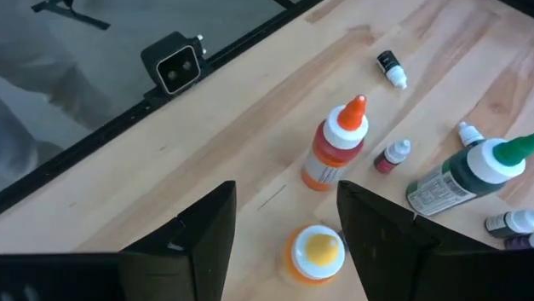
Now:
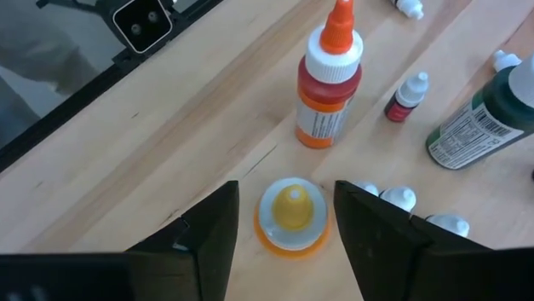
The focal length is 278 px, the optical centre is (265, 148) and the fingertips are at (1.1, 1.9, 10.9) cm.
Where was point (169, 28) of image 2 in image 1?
[197, 74]
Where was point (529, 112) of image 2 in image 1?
[480, 182]
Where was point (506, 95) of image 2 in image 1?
[465, 168]
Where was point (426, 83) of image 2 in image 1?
[408, 148]
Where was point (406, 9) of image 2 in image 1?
[394, 80]
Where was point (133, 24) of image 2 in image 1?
[170, 71]
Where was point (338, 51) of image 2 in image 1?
[350, 128]
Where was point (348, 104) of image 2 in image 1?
[350, 163]
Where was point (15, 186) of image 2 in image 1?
[47, 205]
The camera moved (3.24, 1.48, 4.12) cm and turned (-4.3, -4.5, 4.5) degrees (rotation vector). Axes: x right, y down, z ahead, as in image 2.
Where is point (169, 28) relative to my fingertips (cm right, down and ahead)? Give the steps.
Same point in image 1: (197, 74)
Lens distortion: small
Corrected for the turn = (197, 74) rotated by (4.3, 4.5, -4.5) degrees = (212, 57)
Parallax in x = 212 - 169 = 43 px
Pixels from centre = 212 - 265 = -53 px
Depth = (focal length × move right - pixels from centre × move ahead) / parallax = (278 × 3.24 - (-53) × 4.12) / 43 = (900.72 - (-218.36)) / 43 = 1119.08 / 43 = 26.0 cm
Right of the camera = (x - centre x) × depth / focal length = (169 - 265) × 26.0 / 278 = -9.0 cm
Down from the camera = (y - centre y) × depth / focal length = (28 - 148) × 26.0 / 278 = -11.2 cm
From the fingertips = (right, down, depth) - fingertips = (-9.0, -11.2, 26.0) - (1.1, 1.9, 10.9) = (-10.1, -13.1, 15.1) cm
Between the fingers? no
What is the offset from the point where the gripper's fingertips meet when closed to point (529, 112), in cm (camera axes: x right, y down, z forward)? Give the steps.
Same point in image 1: (480, 182)
Lens distortion: small
Corrected for the turn = (480, 182) rotated by (4.3, 4.5, -4.5) degrees = (518, 144)
Parallax in y = 144 - 112 = 32 px
Pixels from centre = 144 - 148 = -4 px
Depth = (focal length × move down - pixels from centre × move ahead) / parallax = (278 × 1.48 - (-4) × 4.12) / 32 = (411.44 - (-16.48)) / 32 = 427.92 / 32 = 13.4 cm
Right of the camera ≈ 12.9 cm
Down from the camera ≈ -1.8 cm
From the fingertips = (right, down, depth) - fingertips = (12.9, -1.8, 13.4) - (1.1, 1.9, 10.9) = (11.8, -3.7, 2.5) cm
Between the fingers? no
